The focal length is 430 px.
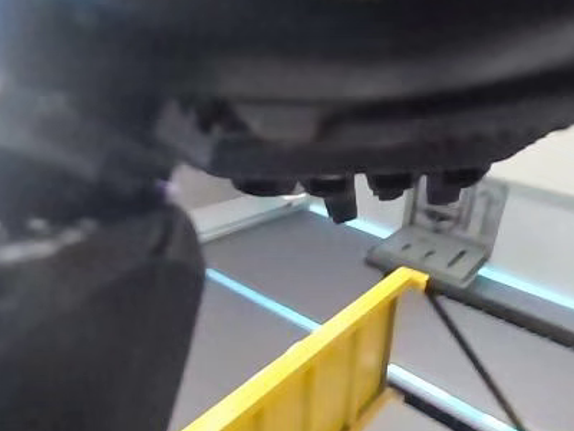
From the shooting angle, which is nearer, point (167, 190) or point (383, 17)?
point (383, 17)

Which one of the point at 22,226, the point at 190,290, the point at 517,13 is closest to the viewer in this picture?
the point at 517,13

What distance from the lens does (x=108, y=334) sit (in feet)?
0.26

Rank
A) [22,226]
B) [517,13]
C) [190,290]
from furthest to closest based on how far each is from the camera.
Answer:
1. [190,290]
2. [22,226]
3. [517,13]

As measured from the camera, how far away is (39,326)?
6.8cm

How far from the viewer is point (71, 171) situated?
7.3 cm

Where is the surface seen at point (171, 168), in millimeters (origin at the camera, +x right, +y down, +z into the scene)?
(-19, -7, 75)

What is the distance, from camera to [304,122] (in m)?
0.06

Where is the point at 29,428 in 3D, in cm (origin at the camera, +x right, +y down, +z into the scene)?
(-4.1, 3.4, 6.9)

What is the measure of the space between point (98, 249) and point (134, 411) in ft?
0.12

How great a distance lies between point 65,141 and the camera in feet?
0.23

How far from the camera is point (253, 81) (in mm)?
54

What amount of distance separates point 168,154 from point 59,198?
0.02 m

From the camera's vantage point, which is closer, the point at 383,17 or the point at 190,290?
the point at 383,17

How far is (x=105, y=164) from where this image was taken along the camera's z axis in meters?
0.07

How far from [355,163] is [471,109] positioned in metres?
0.02

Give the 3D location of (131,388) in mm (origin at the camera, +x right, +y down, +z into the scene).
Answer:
(-31, 34, 85)

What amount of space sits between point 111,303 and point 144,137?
30mm

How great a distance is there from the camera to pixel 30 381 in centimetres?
6.8

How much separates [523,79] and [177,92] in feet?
0.13

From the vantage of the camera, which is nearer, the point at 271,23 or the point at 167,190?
the point at 271,23

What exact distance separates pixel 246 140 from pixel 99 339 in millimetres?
45

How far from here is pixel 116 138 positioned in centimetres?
6.8
